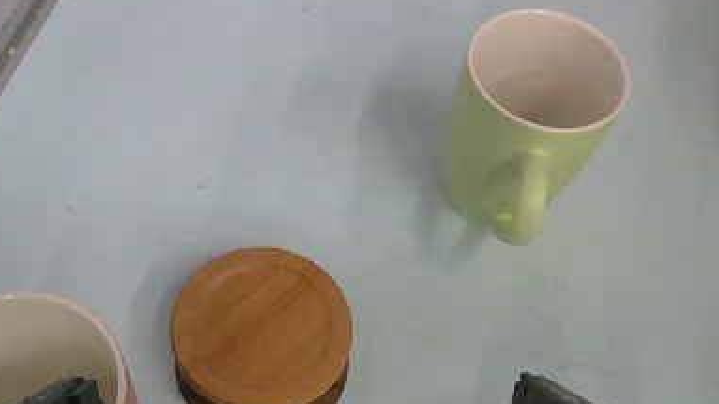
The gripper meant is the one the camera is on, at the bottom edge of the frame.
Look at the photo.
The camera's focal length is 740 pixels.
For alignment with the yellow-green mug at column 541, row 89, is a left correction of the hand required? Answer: No
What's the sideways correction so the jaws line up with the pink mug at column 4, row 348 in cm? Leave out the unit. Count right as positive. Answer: -12.2
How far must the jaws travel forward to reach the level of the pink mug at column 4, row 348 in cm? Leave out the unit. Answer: 9.7
